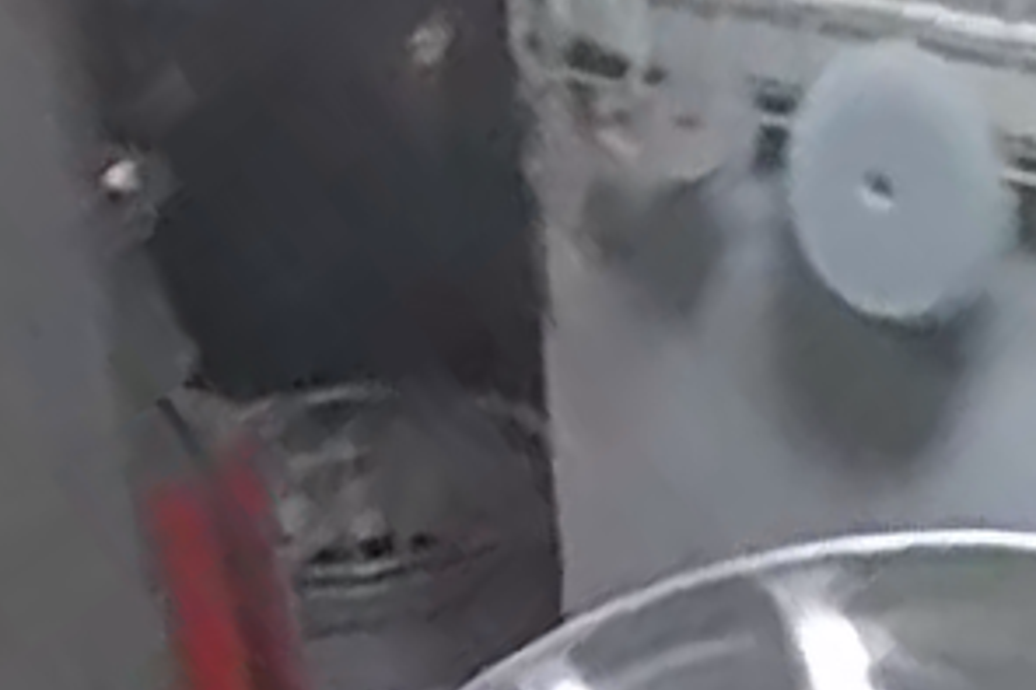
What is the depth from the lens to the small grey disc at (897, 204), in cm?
93.8
